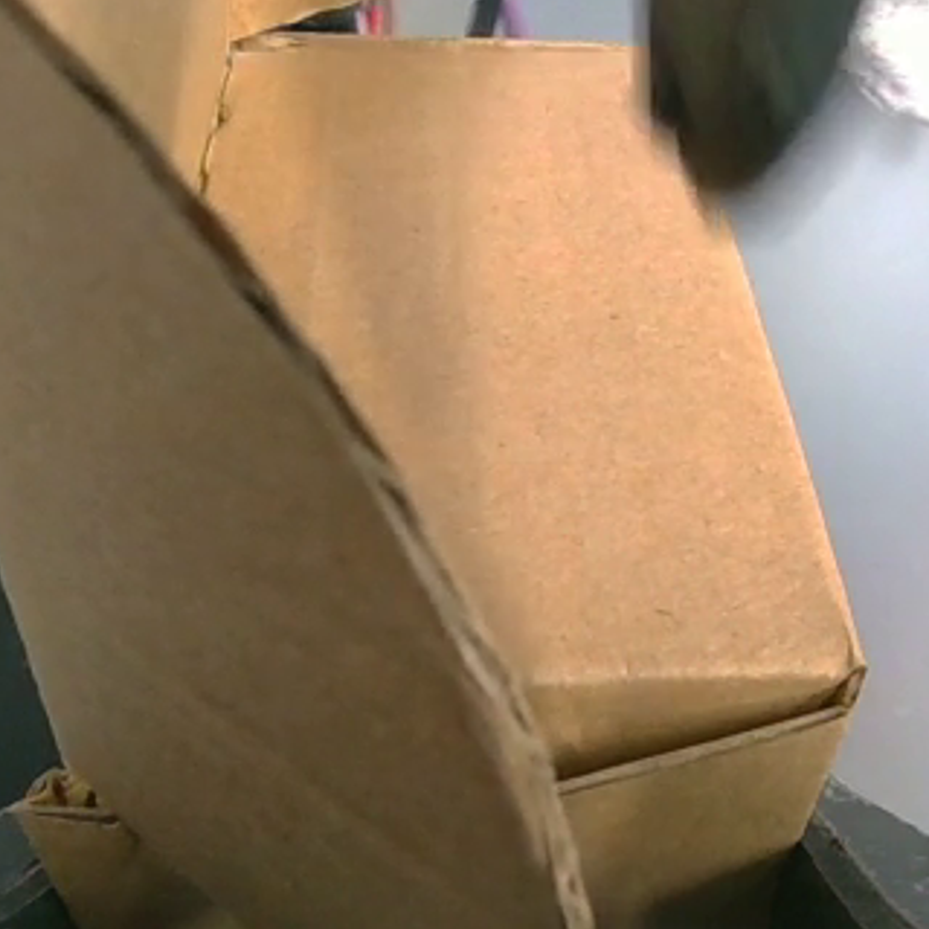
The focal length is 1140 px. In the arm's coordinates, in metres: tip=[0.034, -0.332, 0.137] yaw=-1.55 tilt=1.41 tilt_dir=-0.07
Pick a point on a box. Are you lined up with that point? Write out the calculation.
Box: pixel (460, 471)
Where the gripper would land if it went straight down: (197, 907)
Gap right in the picture ≈ -0.031 m, after correcting for the viewing angle (in raw pixels, the point is right of the landing spot)
Gap up in the picture ≈ -0.002 m
Picture right, in the arm's axes = (cos(yaw), sin(yaw)) = (cos(-1.55), sin(-1.55)) = (0.021, -1.000)
Picture up, in the arm's axes = (-sin(yaw), cos(yaw)) = (1.000, 0.021)
Move = gap right * picture right + gap up * picture up = -0.031 * (0.021, -1.000) + (-0.002) * (1.000, 0.021) = (-0.003, 0.031) m
Target = tip + move = (0.034, -0.332) + (-0.003, 0.031) = (0.031, -0.301) m
Distance to move = sqrt((-0.003)^2 + 0.031^2) = 0.031 m
Lined up (within 0.02 m)? 0.031 >= 0.02, so no
